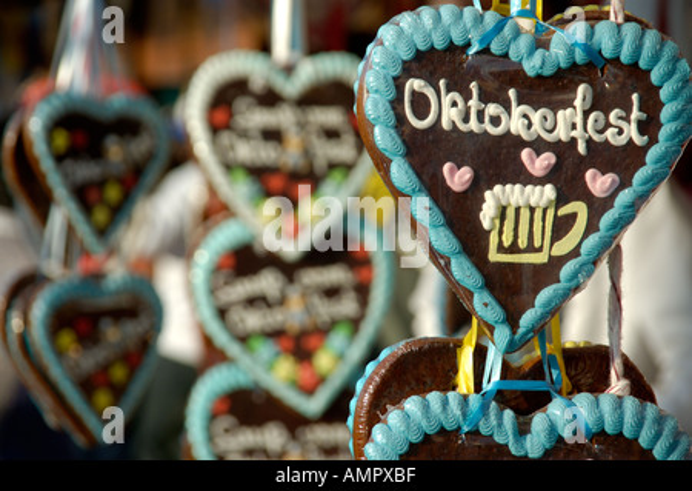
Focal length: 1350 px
Report the longest visible dimension of the white icing script writing at x=525, y=116. I need it in centimetres. Format: JSON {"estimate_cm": 11}
I'd like to know the width of the gingerbread heart at x=279, y=139. I need it in centimetres. Format: JSON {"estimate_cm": 16}
Can the hand, opened 10 centimeters, get around the blurred gingerbread heart at x=291, y=313? Format: JSON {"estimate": false}
Depth comparison between the blurred gingerbread heart at x=291, y=313 and the white icing script writing at x=525, y=116: which is farther? Format: JSON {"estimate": "blurred gingerbread heart"}
